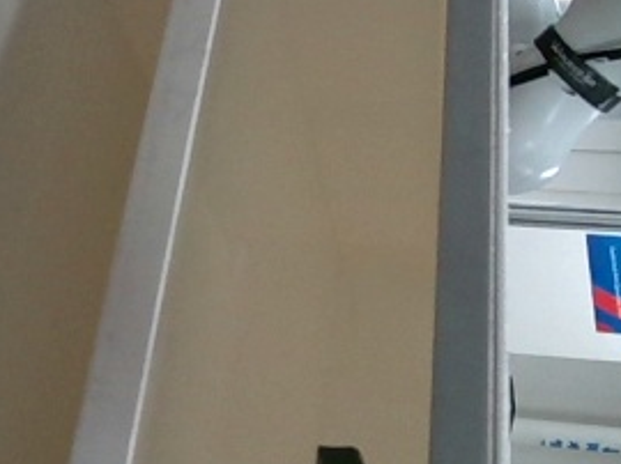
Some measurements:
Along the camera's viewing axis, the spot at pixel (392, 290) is 21.4cm out.
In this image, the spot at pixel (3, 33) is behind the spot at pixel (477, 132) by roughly 5.6cm.
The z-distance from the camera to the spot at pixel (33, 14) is 25.0cm.
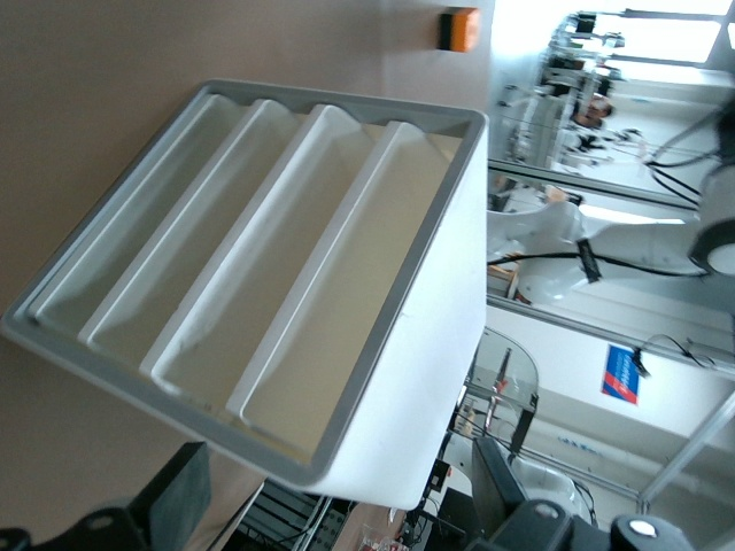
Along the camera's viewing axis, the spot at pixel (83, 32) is 33.0cm out.
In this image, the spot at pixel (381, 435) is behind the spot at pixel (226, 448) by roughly 5.4cm.
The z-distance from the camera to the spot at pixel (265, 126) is 39.7cm.
